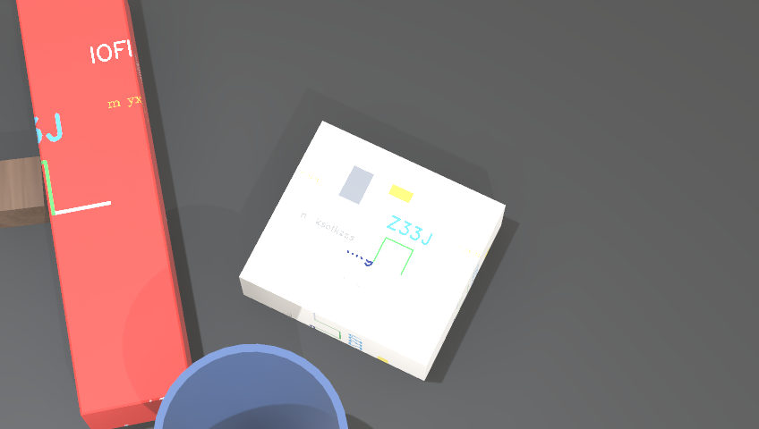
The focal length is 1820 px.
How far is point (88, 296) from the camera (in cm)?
73.4
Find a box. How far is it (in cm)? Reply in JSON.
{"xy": [372, 249], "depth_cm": 74.8}
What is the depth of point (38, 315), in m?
0.769
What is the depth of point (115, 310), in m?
0.732
